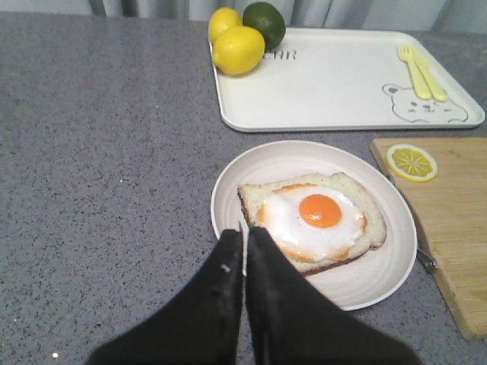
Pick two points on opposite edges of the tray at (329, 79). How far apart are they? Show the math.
True span ~ 37.7 cm
Edge pixels: (215, 81), (451, 76)
Span in pixels = sqrt((451 - 215)**2 + (81 - 76)**2) = 236 px
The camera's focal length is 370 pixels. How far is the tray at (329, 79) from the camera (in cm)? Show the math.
Depth = focal length * true span / span in pixels = 370 * 37.7 / 236 = 59.1 cm
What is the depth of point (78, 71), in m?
0.522
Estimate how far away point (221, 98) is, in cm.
51.2
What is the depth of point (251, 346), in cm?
30.0
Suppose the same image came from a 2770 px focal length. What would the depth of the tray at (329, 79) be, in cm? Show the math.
Depth = focal length * true span / span in pixels = 2770 * 37.7 / 236 = 442.5 cm
